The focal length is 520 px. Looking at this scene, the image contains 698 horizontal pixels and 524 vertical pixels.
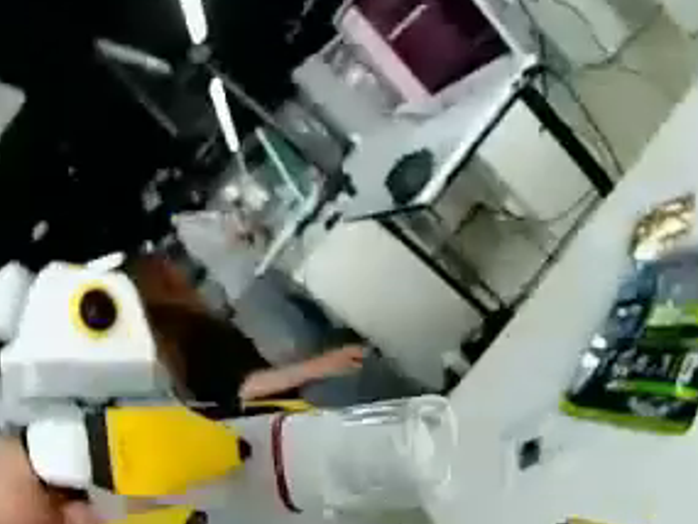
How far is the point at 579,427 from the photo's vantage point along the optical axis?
30.0 cm

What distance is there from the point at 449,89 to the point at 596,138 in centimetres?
200.9

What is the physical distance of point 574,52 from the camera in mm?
3296

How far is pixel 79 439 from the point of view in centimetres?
14.5

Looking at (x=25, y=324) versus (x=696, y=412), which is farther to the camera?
(x=696, y=412)

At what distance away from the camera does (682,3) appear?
2146mm

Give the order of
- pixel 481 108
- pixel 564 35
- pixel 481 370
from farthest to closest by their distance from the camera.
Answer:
1. pixel 564 35
2. pixel 481 108
3. pixel 481 370

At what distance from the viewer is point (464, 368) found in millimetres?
1706

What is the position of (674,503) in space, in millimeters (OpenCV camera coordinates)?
(161, 119, 200)

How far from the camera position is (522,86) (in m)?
0.599

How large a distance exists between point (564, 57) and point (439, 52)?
3383 mm

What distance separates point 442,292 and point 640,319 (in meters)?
1.473

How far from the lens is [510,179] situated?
74.50 inches

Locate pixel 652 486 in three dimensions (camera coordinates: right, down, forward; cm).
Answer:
(15.9, 11.7, 22.0)

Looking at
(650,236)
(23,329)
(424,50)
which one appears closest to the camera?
(23,329)

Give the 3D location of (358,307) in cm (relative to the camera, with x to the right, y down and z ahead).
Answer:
(3.4, 15.6, 177.7)

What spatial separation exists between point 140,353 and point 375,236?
1.509 meters

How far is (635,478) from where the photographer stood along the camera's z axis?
0.764 ft

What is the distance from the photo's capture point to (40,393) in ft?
0.618

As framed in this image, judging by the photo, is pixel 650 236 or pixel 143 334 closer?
pixel 143 334

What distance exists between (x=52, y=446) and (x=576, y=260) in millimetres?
440

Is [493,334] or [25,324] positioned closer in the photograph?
[25,324]

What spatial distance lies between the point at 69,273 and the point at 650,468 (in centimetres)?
31.3
